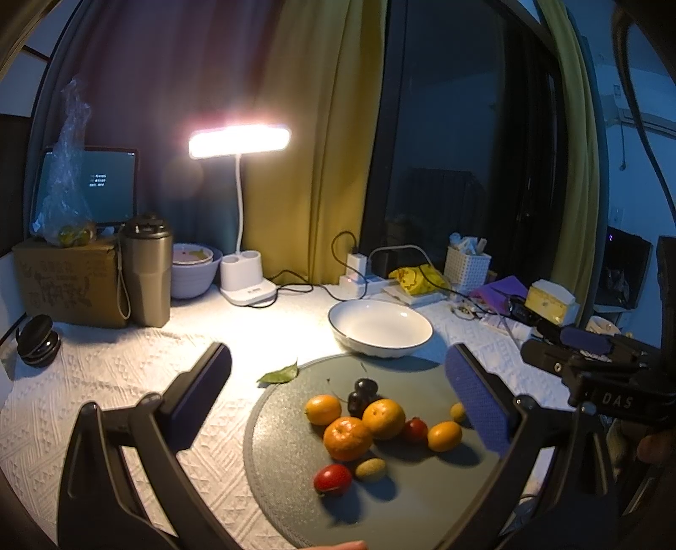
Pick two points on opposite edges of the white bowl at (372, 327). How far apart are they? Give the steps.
Physical size ≈ 17.2 cm
Opposite edges: (328, 320), (431, 337)
Size in the image = sqrt((431 - 328)^2 + (337 - 320)^2) = 104 px
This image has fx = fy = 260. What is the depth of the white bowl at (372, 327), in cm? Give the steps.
Depth = focal length * physical size / size in the image = 260 * 17.2 / 104 = 43.0 cm
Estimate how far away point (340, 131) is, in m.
0.484
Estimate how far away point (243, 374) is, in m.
0.296
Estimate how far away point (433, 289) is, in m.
0.590
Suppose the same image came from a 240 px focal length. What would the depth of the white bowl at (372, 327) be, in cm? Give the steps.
Depth = focal length * physical size / size in the image = 240 * 17.2 / 104 = 39.7 cm
